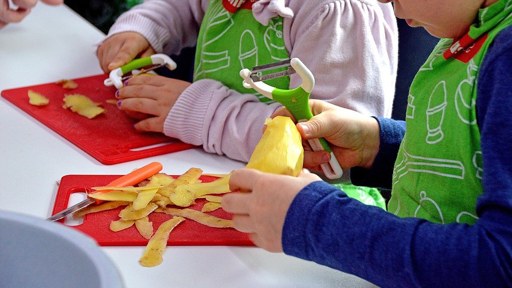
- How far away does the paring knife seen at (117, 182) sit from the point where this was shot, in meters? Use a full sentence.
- The paring knife seen at (117, 182) lies at roughly 0.940 m from the camera.
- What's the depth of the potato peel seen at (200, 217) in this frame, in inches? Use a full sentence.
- The potato peel seen at (200, 217) lies at roughly 35.1 in from the camera.
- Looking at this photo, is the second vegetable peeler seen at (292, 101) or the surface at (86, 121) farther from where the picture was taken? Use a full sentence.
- Between the surface at (86, 121) and the second vegetable peeler seen at (292, 101), the one that lies farther from the camera is the surface at (86, 121).
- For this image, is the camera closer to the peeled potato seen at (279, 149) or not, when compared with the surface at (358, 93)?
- Yes.
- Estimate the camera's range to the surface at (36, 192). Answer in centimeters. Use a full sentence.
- From the lens, the surface at (36, 192) is about 93.8 cm away.
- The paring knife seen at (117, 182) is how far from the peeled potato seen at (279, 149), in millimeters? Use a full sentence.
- The straight-line distance between the peeled potato seen at (279, 149) and the paring knife seen at (117, 182) is 210 mm.
